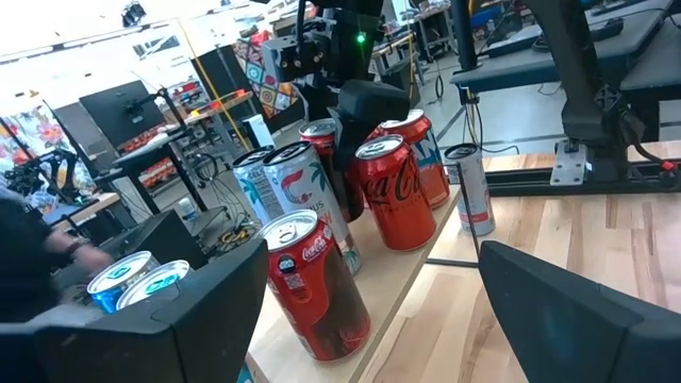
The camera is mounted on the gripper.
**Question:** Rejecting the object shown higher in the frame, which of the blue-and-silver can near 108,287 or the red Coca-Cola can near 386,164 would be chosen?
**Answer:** The blue-and-silver can.

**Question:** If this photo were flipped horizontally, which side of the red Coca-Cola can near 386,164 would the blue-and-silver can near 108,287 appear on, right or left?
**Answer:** Right.

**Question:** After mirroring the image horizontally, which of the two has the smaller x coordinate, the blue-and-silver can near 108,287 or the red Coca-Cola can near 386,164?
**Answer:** The red Coca-Cola can.

